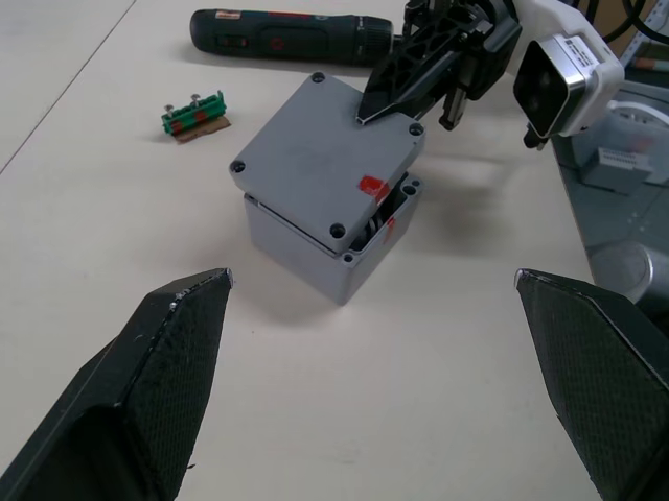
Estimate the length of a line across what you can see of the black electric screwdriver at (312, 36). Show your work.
True span ~ 17.3 cm
Edges: (190, 27), (392, 43)
Apparent span = sqrt((392 - 190)**2 + (43 - 27)**2) = 203 px
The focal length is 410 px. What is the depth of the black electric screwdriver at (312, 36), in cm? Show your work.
Distance from the camera = focal length * true span / apparent span = 410 * 17.3 / 203 = 34.9 cm
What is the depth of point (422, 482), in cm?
18.3
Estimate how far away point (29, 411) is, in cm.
19.1
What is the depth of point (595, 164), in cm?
115.4
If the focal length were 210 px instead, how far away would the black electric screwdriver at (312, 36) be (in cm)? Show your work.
Distance from the camera = focal length * true span / apparent span = 210 * 17.3 / 203 = 17.9 cm
